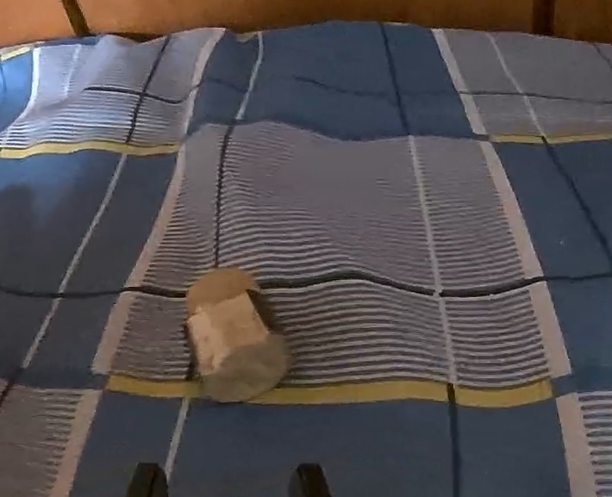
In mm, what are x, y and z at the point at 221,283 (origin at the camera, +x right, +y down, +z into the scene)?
(-30, 13, 189)

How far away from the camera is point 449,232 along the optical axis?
223 mm

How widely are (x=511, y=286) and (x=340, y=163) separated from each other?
0.351 feet

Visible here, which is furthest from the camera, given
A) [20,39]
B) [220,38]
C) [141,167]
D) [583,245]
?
[20,39]

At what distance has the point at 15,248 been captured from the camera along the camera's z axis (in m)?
0.253

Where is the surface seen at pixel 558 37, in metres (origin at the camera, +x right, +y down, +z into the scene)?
(0.204, -0.174, 0.366)

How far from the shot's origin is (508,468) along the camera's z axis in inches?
5.75

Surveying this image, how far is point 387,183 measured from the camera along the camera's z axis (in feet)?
0.822

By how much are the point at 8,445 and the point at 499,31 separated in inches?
17.43

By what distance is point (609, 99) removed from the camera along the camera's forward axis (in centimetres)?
29.6

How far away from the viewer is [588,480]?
0.138 metres

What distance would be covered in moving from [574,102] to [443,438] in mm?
243

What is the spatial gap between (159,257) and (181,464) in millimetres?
103

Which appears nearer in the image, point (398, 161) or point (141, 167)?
point (398, 161)

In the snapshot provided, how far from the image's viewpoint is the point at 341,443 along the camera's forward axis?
0.527 ft

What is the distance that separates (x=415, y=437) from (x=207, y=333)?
75 millimetres

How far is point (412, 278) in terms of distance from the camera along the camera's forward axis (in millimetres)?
207

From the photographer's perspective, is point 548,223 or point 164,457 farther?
point 548,223

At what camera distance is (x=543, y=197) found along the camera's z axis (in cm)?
23.2

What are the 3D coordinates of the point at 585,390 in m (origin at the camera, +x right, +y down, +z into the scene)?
(0.098, 0.044, 0.159)

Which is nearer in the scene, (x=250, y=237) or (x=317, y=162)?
(x=250, y=237)

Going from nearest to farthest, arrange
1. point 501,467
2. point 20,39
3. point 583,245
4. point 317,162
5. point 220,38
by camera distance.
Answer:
point 501,467
point 583,245
point 317,162
point 220,38
point 20,39
